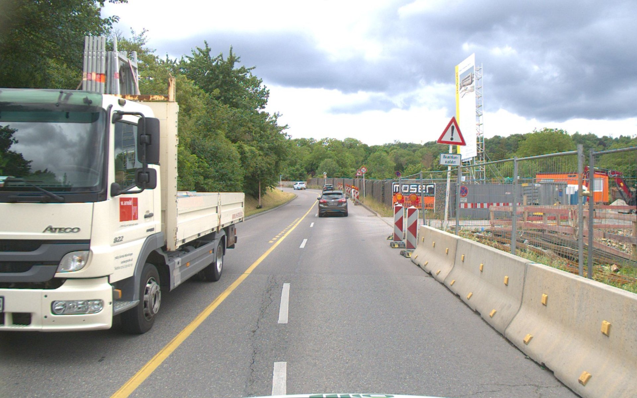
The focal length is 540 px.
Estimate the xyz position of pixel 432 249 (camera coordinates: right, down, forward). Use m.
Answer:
(2.34, 1.11, 11.54)

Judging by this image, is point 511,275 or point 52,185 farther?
point 511,275

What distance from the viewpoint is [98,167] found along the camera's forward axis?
6.76 m

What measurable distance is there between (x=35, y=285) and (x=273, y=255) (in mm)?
8430

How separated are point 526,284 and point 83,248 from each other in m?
4.73

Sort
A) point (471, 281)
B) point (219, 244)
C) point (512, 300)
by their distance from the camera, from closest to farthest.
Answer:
point (512, 300) → point (471, 281) → point (219, 244)

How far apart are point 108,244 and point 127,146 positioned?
97cm

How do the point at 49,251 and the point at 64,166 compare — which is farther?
the point at 64,166

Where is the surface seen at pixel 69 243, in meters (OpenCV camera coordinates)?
(-2.45, 0.44, 5.17)

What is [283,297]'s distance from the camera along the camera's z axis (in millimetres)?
8167

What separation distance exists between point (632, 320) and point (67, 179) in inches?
206

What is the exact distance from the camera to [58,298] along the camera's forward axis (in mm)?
5162

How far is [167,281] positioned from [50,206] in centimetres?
170

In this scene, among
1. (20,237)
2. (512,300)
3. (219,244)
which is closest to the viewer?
(20,237)

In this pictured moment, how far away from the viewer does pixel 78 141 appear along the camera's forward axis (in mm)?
6710

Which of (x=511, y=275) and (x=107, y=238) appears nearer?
(x=107, y=238)

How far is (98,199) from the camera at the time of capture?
5253 millimetres

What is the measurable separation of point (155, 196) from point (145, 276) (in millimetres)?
853

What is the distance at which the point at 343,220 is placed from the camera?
28.0 m

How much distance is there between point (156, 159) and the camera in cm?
557

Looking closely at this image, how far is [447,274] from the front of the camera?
31.8 feet

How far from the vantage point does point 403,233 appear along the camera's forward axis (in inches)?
636

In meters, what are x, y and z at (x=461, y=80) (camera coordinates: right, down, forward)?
(8.23, -6.56, 32.04)
